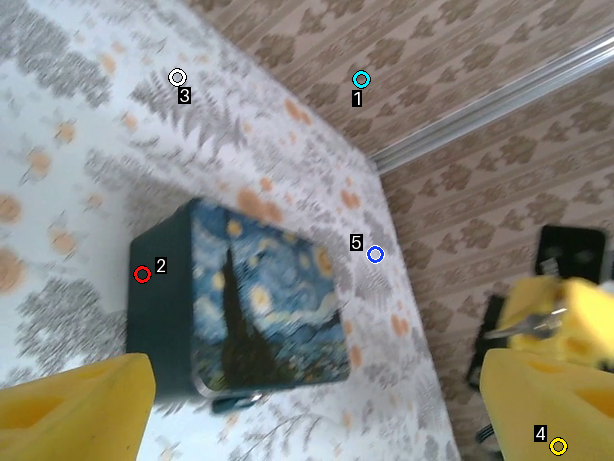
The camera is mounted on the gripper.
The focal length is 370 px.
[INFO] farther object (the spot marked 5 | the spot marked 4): the spot marked 5
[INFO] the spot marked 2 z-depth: 26.1 cm
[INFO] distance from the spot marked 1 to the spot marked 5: 32.9 cm
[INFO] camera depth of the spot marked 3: 40.7 cm
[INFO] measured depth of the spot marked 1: 70.2 cm
